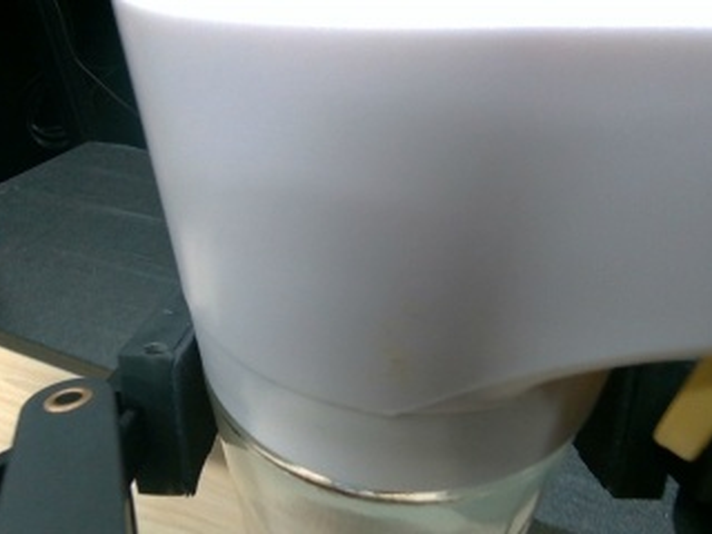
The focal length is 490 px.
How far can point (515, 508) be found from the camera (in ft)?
0.24

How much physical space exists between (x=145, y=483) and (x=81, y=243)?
24.5 cm

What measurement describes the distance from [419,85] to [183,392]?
0.06 m

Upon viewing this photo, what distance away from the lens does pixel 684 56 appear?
3.7 cm

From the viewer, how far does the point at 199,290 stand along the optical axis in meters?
0.06

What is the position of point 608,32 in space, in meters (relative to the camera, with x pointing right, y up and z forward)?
(0.018, 0.017, 0.036)

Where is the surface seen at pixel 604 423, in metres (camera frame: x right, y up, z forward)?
(0.038, -0.024, 0.076)

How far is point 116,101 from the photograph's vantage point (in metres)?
1.43

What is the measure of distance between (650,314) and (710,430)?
1.02 inches

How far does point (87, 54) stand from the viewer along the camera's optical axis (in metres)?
1.33

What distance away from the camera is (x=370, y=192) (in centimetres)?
4.3

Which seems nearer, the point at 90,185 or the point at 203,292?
the point at 203,292

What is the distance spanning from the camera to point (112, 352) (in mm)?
208

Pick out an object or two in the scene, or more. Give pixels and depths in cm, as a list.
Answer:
- white lid (468,190): 4.2 cm

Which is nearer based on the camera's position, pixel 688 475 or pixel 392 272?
pixel 392 272

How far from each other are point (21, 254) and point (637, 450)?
1.007ft

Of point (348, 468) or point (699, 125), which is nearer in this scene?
point (699, 125)

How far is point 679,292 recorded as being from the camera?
4.8cm
